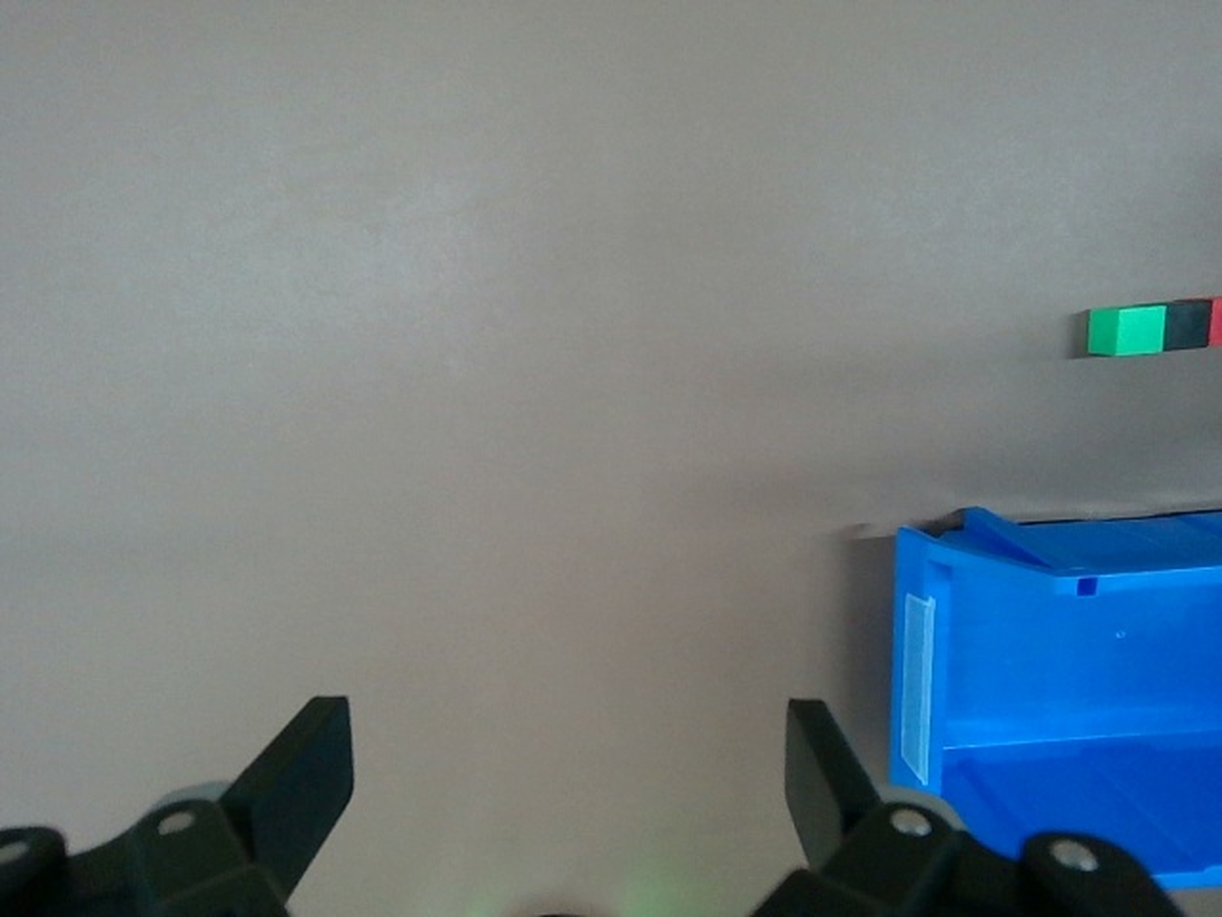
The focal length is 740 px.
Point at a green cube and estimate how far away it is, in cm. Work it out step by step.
Location: (1127, 329)
Opposite edges: (1126, 305), (1128, 353)
Size in pixels = √((1128 - 1126)² + (353 - 305)²) = 48 px
Actual size ≈ 3.6 cm
Distance from the camera = focal length × actual size / size in pixels = 740 × 3.6 / 48 = 55.5 cm
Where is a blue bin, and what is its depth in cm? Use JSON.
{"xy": [1058, 686], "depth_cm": 64.0}
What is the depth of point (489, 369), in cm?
57.9
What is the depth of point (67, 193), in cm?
55.0
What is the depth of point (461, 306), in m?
0.569
